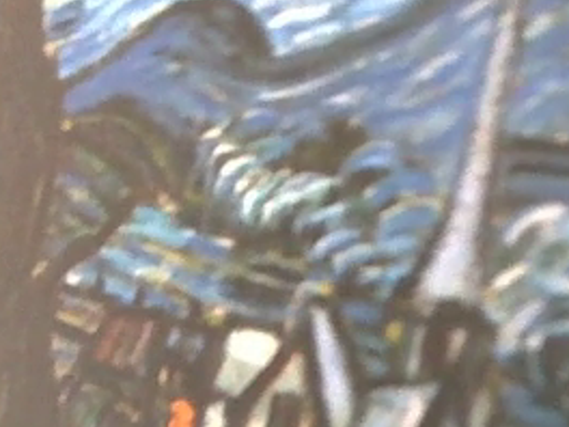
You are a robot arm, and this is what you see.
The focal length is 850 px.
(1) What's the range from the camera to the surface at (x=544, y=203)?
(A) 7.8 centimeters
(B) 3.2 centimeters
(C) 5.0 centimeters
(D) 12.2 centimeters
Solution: C
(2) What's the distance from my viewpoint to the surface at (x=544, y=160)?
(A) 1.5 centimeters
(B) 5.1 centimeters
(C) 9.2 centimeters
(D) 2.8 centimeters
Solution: B
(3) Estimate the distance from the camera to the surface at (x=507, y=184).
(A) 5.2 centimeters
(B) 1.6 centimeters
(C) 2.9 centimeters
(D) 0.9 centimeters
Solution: A
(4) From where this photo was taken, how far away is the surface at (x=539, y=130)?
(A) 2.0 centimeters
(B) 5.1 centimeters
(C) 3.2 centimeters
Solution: B
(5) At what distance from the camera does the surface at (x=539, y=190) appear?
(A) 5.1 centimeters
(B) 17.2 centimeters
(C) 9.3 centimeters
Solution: A
